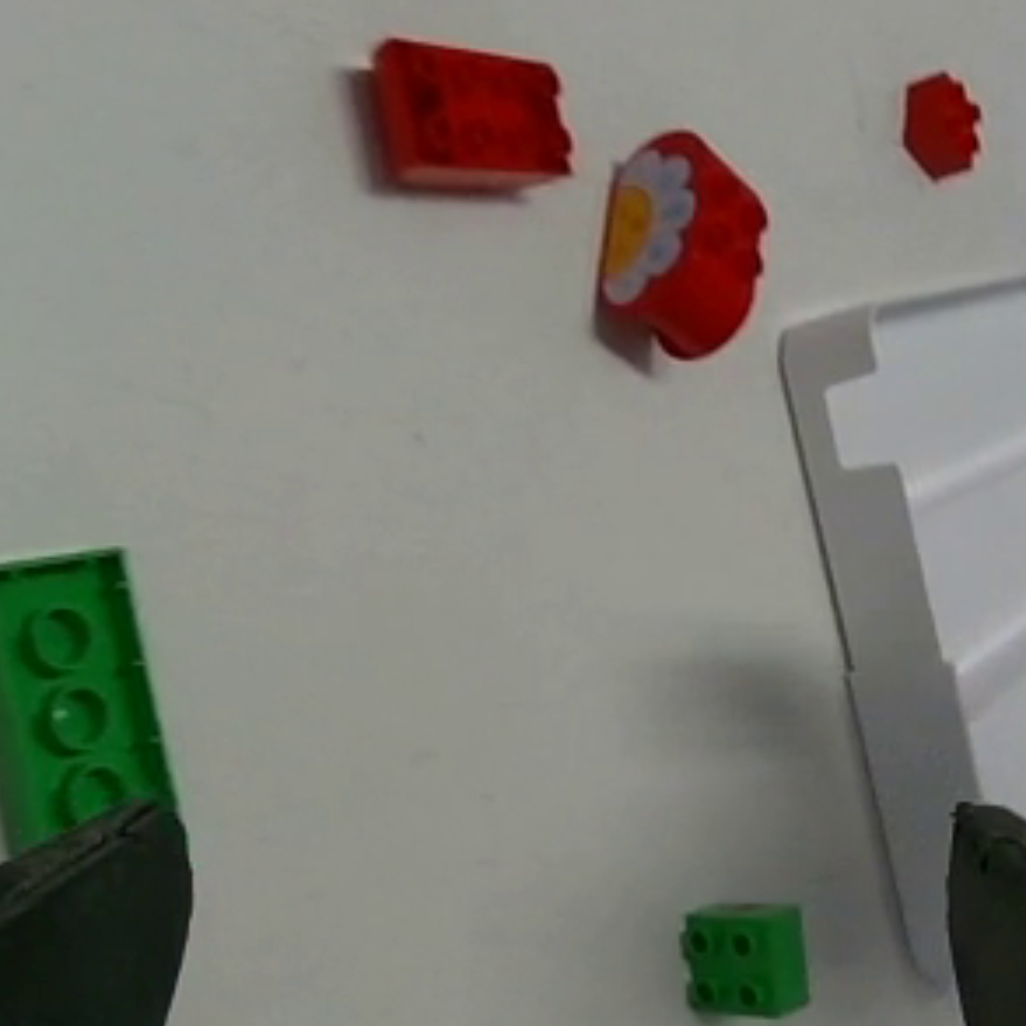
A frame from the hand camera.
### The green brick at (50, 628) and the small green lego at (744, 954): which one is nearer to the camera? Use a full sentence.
In this photo, of the green brick at (50, 628) and the small green lego at (744, 954), the one closer to the camera is the green brick.

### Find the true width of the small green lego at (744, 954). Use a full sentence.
A grasp on the small green lego at (744, 954) requires a jaw opening of about 1.4 in.

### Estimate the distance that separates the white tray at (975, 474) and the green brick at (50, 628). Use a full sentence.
Going straight from the white tray at (975, 474) to the green brick at (50, 628) covers 17.9 in.

